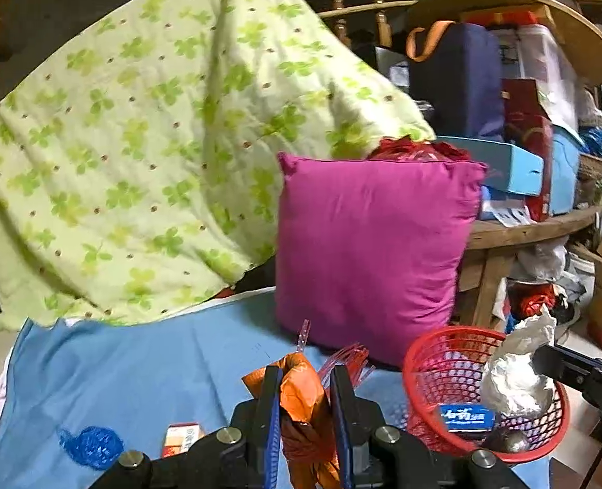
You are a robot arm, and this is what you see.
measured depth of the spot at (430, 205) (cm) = 44.8
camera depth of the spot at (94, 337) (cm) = 62.6
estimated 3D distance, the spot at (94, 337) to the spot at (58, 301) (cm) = 32.0
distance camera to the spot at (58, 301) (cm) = 78.3
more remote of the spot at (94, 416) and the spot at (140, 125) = spot at (140, 125)
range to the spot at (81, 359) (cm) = 55.9
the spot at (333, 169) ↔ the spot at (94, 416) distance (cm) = 62.7
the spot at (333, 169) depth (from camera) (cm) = 56.7
